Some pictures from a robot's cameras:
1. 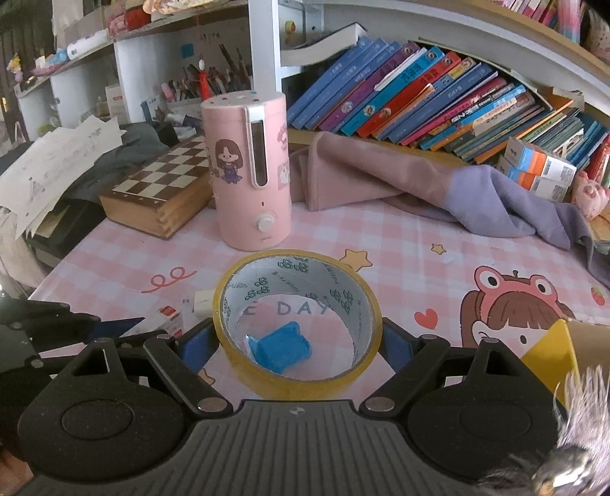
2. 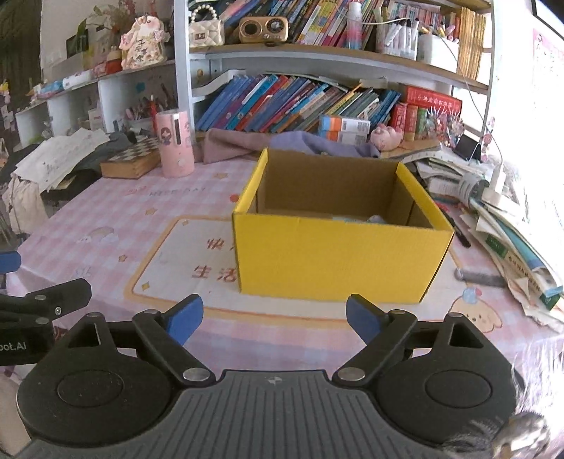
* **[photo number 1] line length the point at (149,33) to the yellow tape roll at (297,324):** 76.5 cm
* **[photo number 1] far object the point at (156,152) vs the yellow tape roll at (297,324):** the point at (156,152)
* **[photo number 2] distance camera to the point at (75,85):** 75.5 cm
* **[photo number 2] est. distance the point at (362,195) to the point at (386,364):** 42.9 cm
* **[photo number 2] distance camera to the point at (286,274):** 29.9 cm
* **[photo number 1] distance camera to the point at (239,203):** 27.9 cm
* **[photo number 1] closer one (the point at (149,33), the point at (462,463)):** the point at (462,463)
